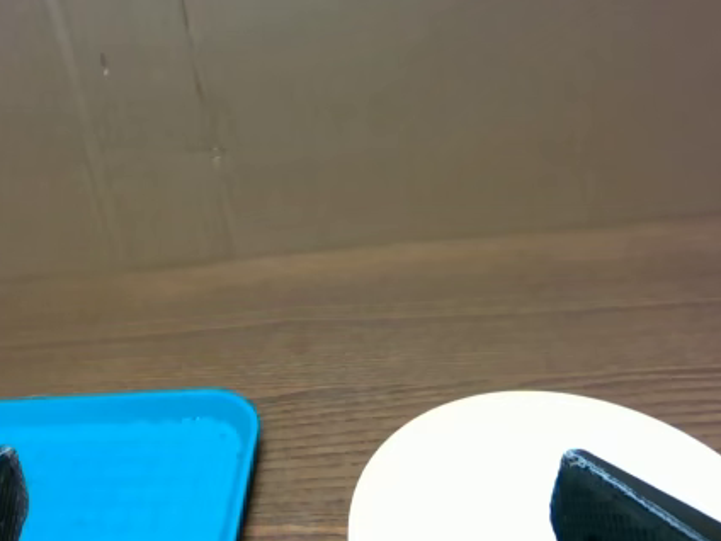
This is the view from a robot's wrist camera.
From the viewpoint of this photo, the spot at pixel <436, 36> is twenty-one inches away.
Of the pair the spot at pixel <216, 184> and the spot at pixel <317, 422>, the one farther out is the spot at pixel <216, 184>.
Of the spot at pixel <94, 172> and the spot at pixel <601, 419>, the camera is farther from the spot at pixel <94, 172>.
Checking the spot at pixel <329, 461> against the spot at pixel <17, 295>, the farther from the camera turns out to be the spot at pixel <17, 295>.
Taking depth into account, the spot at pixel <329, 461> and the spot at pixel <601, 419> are six inches apart.
